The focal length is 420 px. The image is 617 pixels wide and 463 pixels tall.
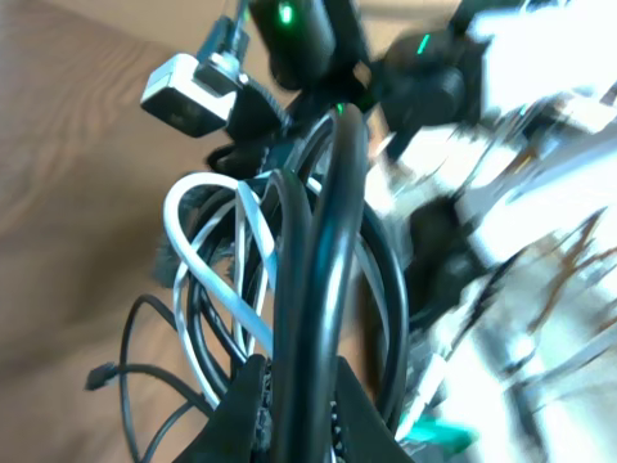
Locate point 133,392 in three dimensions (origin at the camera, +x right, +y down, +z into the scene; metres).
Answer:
(-0.143, 0.132, 0.337)

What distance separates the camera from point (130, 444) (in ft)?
1.008

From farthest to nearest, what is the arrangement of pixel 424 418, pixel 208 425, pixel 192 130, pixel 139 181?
1. pixel 139 181
2. pixel 424 418
3. pixel 192 130
4. pixel 208 425

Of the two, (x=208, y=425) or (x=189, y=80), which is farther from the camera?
(x=189, y=80)

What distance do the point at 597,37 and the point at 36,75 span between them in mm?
723

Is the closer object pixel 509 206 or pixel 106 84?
pixel 509 206

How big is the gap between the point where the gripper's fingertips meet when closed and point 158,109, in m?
0.194

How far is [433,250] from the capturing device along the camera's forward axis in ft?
1.293

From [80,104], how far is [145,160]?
155mm

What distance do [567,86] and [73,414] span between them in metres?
0.430

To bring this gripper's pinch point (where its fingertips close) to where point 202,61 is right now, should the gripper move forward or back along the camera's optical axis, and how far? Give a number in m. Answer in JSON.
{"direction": "forward", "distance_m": 0.134}

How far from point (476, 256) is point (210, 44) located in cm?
28.3

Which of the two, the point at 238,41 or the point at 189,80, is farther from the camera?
the point at 238,41

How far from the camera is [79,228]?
443 mm

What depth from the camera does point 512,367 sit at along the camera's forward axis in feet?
4.906

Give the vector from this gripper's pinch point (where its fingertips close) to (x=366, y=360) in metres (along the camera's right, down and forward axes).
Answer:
(0.065, 0.105, 0.353)

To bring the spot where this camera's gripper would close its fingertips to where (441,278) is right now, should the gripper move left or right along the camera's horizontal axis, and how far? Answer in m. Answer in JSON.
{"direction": "right", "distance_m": 0.127}

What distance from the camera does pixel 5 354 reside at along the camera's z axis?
1.058 ft

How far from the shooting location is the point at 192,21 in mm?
798

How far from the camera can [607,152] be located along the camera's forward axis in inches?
12.96

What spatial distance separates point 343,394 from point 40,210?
47.4cm

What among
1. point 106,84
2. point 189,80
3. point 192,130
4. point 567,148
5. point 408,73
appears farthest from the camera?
point 106,84

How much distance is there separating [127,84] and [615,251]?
7.284 feet

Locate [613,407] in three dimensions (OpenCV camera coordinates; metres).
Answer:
(1.132, 0.651, 1.547)

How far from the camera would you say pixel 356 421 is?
6.6cm

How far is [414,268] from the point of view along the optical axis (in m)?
0.409

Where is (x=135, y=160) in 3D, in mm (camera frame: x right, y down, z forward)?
(-237, -97, 566)
